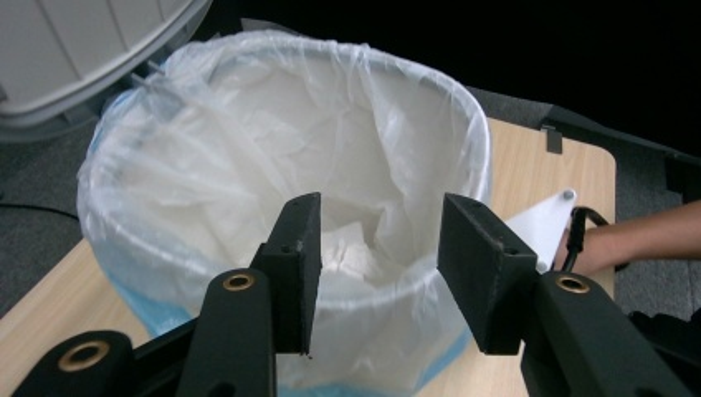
Prompt: In this image, is the bag at (x=248, y=174) over 40 centimetres away from the camera? (Y/N)
Response: N

Prompt: What distance is point (x=152, y=263) from the camera at? Tell me briefly.
Response: Somewhere near 15.9 centimetres.

Prompt: How far away does point (x=296, y=263) sit from the point where this was shot? Tell me briefly.
Response: About 7.4 centimetres.

